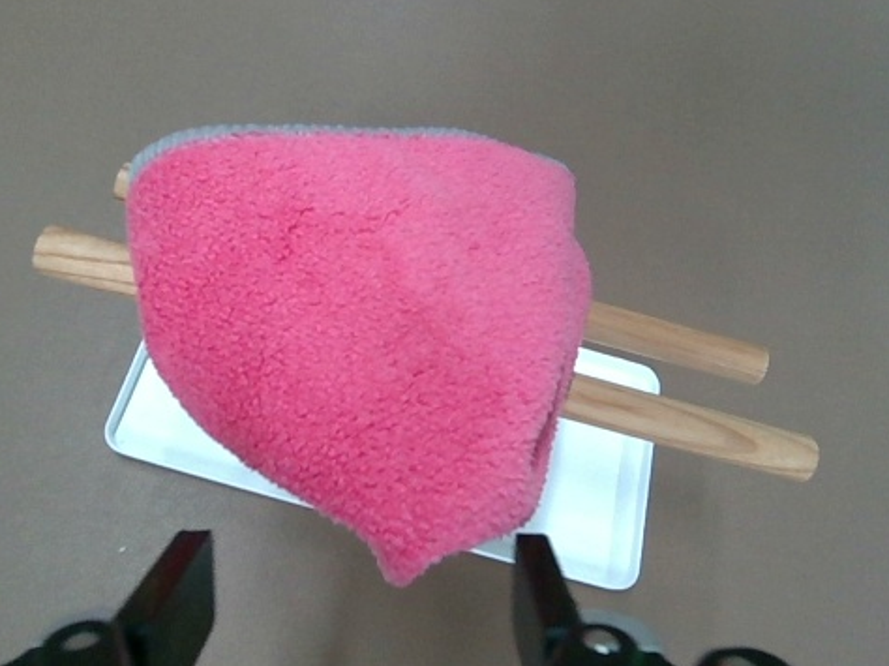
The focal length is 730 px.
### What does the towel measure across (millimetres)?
98

